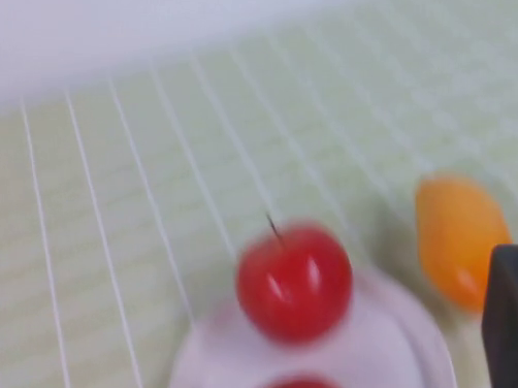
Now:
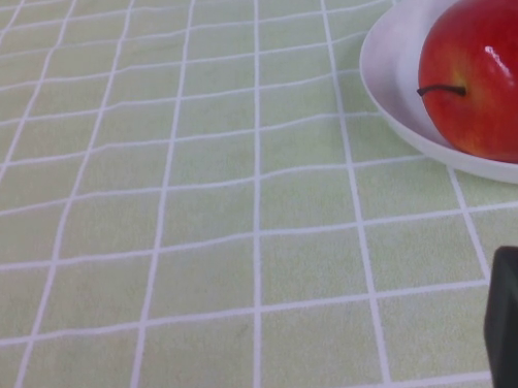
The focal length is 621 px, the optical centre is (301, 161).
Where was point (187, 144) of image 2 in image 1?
out of view
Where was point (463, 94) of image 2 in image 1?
out of view
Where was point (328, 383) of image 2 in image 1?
out of view
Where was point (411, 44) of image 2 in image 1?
[210, 372]
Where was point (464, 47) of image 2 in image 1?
out of view
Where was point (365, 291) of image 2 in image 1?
out of view
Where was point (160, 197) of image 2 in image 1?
out of view
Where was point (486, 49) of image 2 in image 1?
out of view
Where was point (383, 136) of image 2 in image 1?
out of view
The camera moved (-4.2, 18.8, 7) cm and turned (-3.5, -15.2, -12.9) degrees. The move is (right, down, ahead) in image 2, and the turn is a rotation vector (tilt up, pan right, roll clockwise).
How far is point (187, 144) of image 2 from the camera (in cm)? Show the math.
Same point in image 1: out of view, so can't triangulate
Estimated depth: about 35.0 cm
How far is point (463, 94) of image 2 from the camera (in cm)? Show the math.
Same point in image 1: out of view, so can't triangulate
Estimated depth: about 26.9 cm
